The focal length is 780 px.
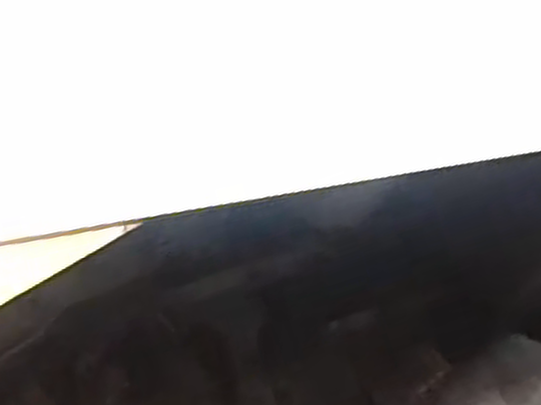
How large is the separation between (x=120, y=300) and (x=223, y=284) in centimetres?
19.8

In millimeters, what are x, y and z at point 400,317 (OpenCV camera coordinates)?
(236, 214, 1496)

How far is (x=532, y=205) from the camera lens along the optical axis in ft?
4.749

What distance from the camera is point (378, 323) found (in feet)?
4.875

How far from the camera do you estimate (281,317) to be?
4.851ft

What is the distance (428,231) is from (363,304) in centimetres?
18.2

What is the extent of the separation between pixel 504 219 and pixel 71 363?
2.687ft

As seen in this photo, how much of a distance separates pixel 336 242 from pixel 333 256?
2.7 cm

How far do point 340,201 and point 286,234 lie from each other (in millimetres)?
119

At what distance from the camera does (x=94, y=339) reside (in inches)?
54.01

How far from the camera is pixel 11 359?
4.390 ft

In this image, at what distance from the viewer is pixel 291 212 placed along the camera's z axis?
58.84 inches

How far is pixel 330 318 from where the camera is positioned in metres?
1.489

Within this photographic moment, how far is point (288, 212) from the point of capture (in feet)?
4.904

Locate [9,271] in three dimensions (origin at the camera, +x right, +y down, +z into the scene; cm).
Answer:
(-16.3, 4.3, 46.9)

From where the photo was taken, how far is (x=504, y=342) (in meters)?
1.497

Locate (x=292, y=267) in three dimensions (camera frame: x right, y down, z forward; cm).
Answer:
(3.8, 12.3, 149.2)

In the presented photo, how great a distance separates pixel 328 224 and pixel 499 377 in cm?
40.9
